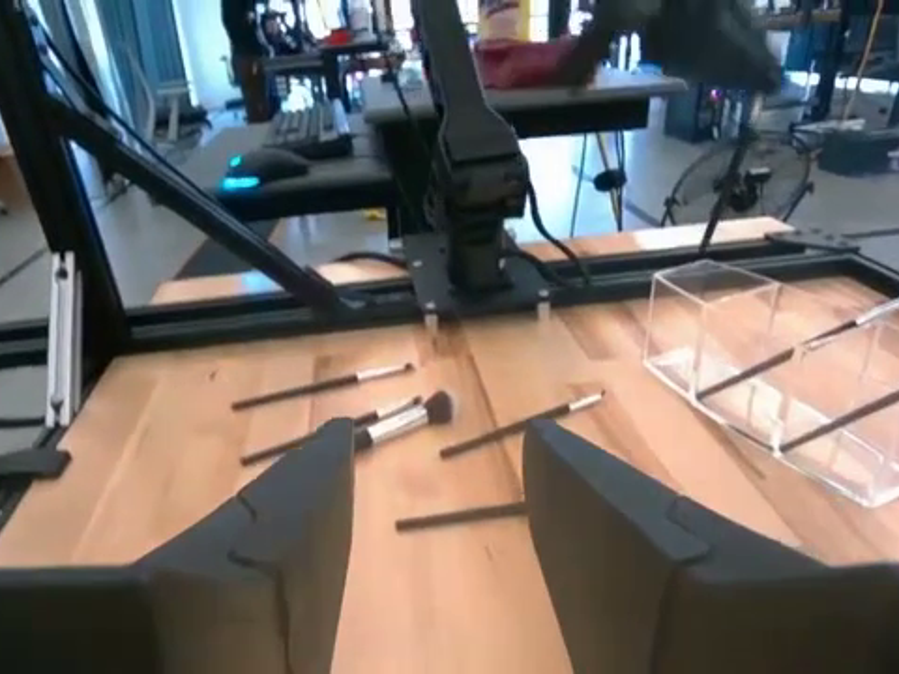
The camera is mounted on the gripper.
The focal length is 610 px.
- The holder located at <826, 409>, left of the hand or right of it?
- Right.
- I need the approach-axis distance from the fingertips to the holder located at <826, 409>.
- 10.8 in.
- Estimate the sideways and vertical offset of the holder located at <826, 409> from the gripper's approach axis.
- 11.5 in to the right; 5.3 in down.
